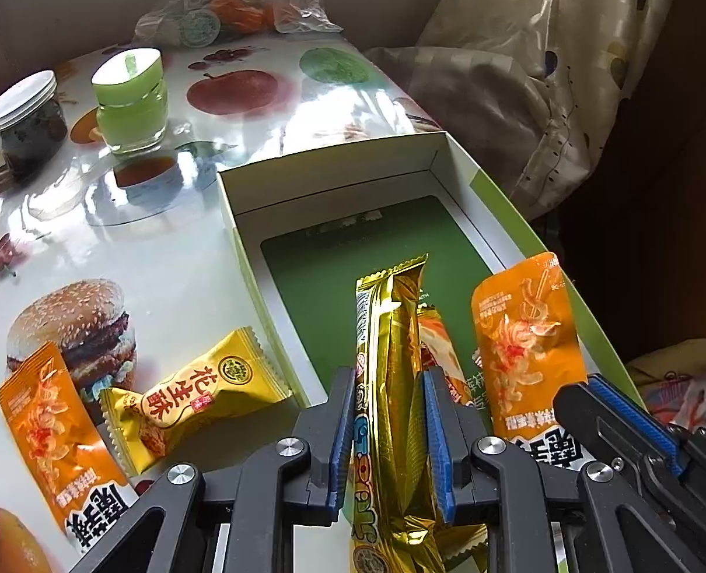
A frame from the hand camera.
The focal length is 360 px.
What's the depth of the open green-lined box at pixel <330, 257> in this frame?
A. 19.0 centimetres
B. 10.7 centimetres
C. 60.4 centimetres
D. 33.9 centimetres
A
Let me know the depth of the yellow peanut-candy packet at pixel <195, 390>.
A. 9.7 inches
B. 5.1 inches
B
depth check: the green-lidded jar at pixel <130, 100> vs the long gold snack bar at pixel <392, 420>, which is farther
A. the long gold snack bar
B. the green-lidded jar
B
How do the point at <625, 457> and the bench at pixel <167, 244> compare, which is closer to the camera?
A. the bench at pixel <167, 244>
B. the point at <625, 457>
B
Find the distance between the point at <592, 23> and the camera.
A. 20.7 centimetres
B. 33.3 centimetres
B
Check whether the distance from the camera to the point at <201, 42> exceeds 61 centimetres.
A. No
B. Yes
A
